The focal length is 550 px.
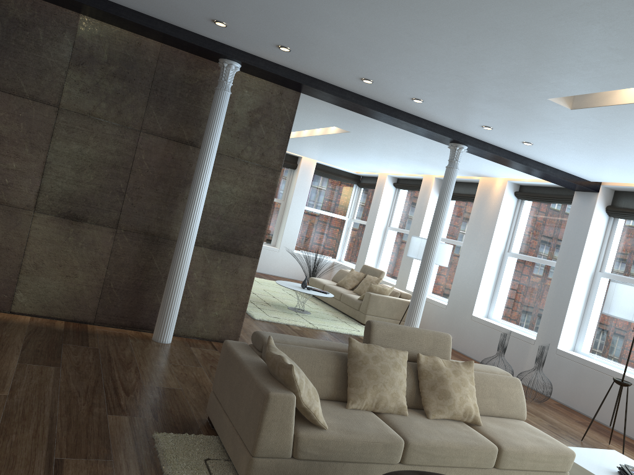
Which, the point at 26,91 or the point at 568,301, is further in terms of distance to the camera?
the point at 568,301

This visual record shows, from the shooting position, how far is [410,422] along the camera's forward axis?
12.3 feet

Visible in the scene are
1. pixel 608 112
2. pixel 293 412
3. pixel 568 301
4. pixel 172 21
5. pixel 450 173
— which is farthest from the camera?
pixel 568 301

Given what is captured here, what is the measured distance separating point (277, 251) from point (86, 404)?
9.86 m

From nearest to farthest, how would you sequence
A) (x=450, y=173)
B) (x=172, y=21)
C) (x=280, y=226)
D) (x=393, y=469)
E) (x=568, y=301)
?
(x=393, y=469), (x=172, y=21), (x=450, y=173), (x=568, y=301), (x=280, y=226)

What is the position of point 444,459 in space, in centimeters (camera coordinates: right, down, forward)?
(83, 144, 357)

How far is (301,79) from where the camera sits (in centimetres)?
561

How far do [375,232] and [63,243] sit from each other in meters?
8.35

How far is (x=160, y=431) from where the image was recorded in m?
3.55

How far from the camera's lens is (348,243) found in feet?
47.2

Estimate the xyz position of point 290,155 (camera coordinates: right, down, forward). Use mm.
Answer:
(-650, -2026, 13561)

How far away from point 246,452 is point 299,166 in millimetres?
10753

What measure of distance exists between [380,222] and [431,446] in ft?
30.9

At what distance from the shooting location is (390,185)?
41.8ft

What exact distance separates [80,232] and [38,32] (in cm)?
187

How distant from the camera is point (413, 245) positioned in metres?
8.99

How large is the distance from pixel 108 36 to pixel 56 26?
1.47ft

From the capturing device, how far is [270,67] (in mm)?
5471

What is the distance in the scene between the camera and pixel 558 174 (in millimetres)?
7182

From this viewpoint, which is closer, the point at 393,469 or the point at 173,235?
the point at 393,469

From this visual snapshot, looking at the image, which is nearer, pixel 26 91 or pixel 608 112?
pixel 608 112

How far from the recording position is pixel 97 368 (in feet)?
14.3

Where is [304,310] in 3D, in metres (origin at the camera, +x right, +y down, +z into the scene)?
(-0.21, 1.23, 9.27)
